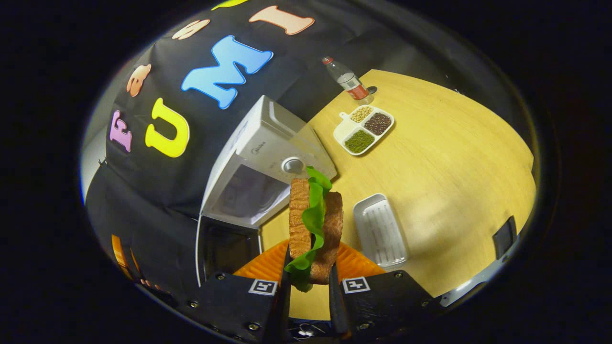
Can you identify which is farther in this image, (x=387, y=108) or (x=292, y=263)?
(x=387, y=108)

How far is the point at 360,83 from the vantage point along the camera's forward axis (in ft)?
1.137

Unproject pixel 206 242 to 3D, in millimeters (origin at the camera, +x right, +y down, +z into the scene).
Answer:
(-310, 234, 348)

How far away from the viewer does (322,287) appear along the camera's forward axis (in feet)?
0.899

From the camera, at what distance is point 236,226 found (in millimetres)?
475

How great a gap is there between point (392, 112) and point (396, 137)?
96mm

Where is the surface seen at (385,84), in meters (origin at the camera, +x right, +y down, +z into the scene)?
(0.263, -0.348, 0.373)

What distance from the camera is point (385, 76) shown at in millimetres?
383

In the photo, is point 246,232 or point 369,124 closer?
point 369,124

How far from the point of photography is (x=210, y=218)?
0.414 metres

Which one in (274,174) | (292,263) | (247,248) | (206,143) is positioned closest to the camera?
(292,263)

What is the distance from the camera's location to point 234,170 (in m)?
0.330

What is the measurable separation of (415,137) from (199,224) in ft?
2.115

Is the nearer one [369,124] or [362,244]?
[362,244]

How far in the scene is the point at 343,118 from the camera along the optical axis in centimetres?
45.5

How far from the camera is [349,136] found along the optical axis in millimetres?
399

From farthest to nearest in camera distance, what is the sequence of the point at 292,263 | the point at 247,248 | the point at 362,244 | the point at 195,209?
the point at 195,209 > the point at 247,248 > the point at 362,244 > the point at 292,263

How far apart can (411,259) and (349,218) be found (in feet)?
0.581

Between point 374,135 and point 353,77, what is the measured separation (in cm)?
20.3

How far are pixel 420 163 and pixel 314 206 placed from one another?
0.879 ft

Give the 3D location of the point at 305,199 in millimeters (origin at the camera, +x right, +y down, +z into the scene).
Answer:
(-1, 20, 113)

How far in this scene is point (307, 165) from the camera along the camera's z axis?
1.071 feet

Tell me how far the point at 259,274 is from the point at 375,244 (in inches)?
9.83
